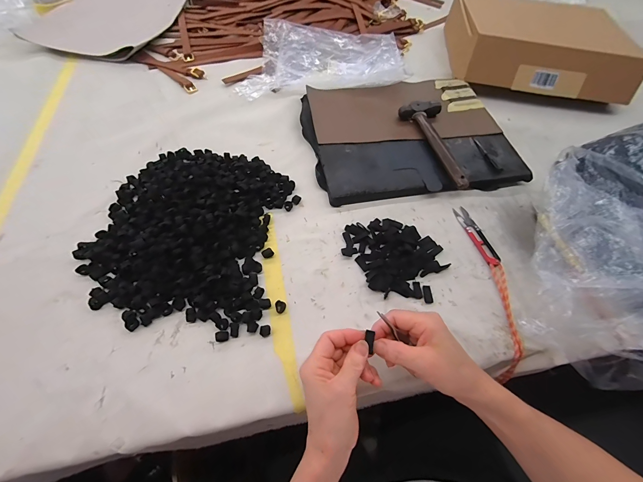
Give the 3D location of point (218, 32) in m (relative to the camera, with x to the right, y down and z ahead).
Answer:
(-0.247, -0.501, 0.682)

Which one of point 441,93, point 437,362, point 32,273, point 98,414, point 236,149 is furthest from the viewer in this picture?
point 441,93

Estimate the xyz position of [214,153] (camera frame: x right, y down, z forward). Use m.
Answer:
(-0.182, -0.149, 0.481)

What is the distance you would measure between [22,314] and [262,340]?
29.4 cm

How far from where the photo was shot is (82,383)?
1.024 feet

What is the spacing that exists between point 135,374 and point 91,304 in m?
0.108

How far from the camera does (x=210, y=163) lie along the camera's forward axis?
1.540 feet

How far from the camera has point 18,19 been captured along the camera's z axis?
2.068 ft

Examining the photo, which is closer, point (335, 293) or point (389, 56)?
point (335, 293)

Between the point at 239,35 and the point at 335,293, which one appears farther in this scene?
the point at 239,35

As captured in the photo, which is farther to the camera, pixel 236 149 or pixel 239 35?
pixel 239 35

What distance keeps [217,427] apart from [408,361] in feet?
0.691

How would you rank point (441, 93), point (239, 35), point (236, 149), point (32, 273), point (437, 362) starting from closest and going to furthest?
point (437, 362)
point (32, 273)
point (236, 149)
point (441, 93)
point (239, 35)

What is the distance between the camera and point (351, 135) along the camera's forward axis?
50.5 centimetres

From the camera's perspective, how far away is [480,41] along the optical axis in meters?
0.574

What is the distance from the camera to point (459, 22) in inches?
26.37

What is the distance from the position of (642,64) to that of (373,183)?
0.645 meters

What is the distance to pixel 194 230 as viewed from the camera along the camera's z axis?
0.383 meters

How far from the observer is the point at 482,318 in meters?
0.369

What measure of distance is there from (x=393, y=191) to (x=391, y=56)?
360 mm

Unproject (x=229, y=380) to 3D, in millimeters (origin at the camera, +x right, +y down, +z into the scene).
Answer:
(-105, 159, 322)

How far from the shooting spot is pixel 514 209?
0.479 meters

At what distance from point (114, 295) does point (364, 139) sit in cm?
44.1
